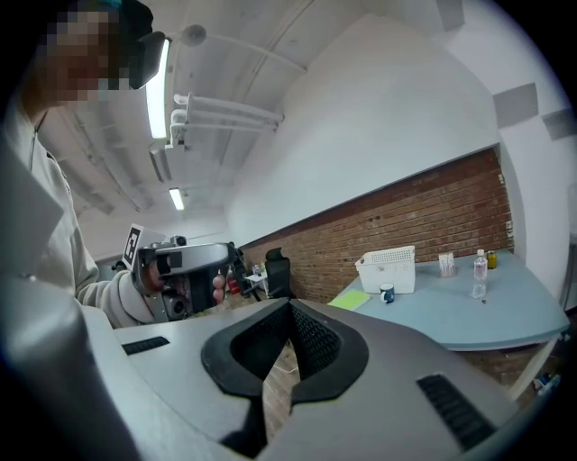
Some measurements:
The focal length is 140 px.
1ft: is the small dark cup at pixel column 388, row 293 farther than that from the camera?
Yes.
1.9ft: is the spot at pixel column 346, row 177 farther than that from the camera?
Yes.
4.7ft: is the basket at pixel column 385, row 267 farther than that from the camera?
No.
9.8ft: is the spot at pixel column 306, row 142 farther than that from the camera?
No.
